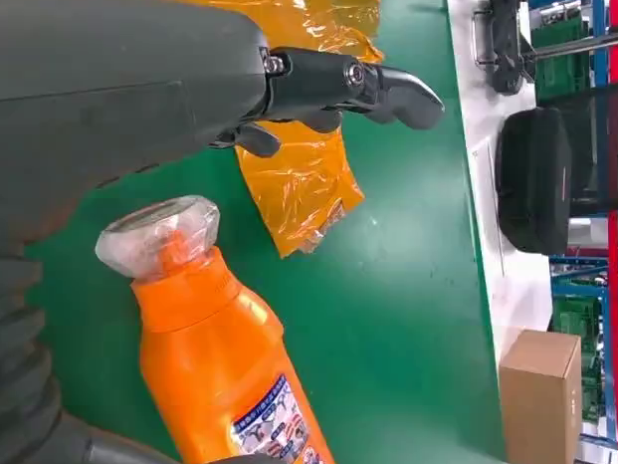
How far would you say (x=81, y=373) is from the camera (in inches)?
8.98

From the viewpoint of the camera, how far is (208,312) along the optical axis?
227 mm

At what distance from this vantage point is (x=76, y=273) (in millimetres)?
228

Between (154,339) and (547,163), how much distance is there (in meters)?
0.735

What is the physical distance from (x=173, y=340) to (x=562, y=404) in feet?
2.534

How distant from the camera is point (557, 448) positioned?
2.431ft

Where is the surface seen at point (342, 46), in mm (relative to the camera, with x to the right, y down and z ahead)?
(32, -172, 392)

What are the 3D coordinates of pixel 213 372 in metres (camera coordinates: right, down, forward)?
(-0.049, 0.073, 0.225)

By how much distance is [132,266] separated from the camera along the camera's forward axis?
0.714 ft

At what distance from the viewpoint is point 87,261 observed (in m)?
0.232

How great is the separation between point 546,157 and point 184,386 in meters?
0.738

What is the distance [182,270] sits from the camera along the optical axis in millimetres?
223

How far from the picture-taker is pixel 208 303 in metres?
0.228

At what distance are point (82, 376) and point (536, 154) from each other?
763mm

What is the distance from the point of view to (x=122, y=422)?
0.800 ft

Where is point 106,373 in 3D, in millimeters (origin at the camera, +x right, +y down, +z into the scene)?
(-109, 77, 238)
